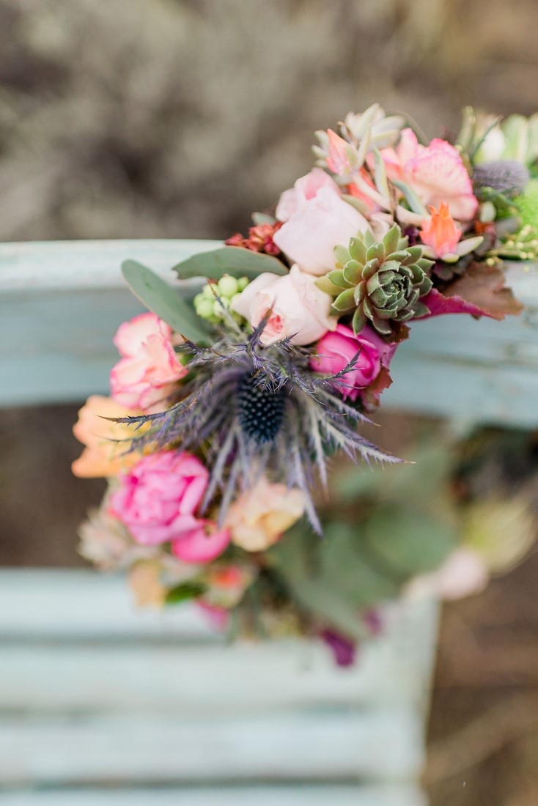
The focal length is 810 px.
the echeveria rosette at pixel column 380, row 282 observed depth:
302 mm.
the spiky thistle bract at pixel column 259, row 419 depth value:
340 mm.
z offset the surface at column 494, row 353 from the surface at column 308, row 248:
98 mm.
